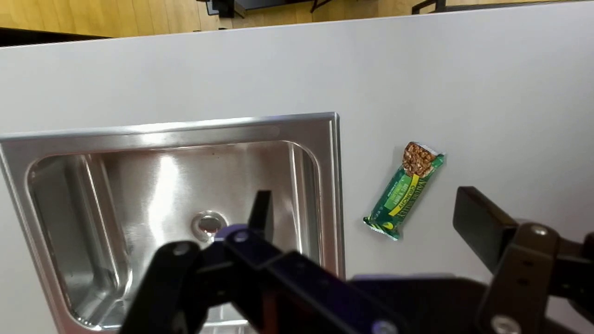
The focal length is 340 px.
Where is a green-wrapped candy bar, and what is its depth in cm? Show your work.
Pixel: (403, 192)
Endpoints: (379, 232), (428, 148)
Size in the image = sqrt((428 - 379)**2 + (232 - 148)**2) = 97 px
Real size ~ 13.4 cm
Distance from the camera = focal length * real size / size in the image = 340 * 13.4 / 97 = 47.0 cm
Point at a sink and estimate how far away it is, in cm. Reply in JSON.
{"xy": [332, 195], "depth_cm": 48.0}
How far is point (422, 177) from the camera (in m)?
0.438
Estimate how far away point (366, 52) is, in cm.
42.5
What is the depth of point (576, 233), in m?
0.487
